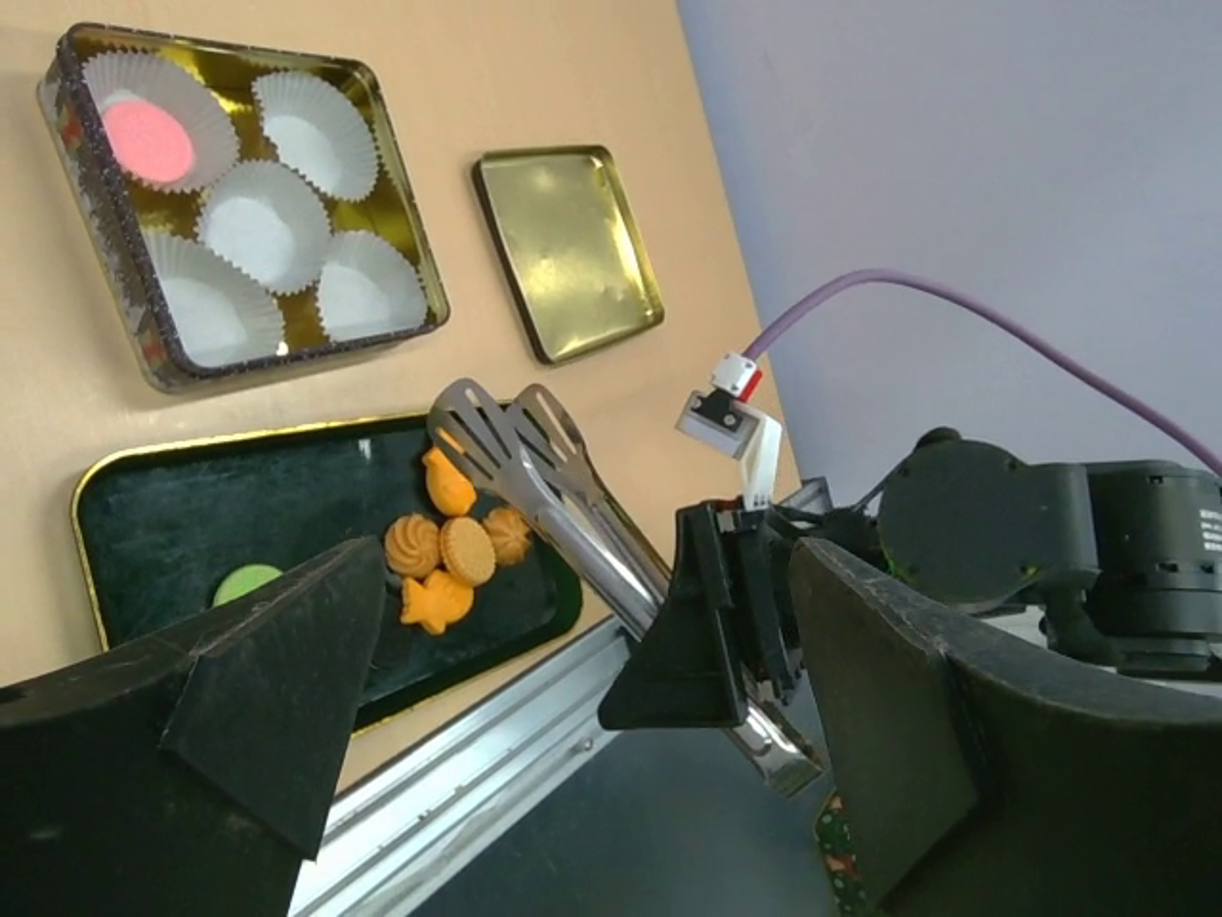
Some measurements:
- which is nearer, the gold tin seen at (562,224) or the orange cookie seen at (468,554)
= orange cookie
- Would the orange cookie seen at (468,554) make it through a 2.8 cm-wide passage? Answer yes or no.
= No
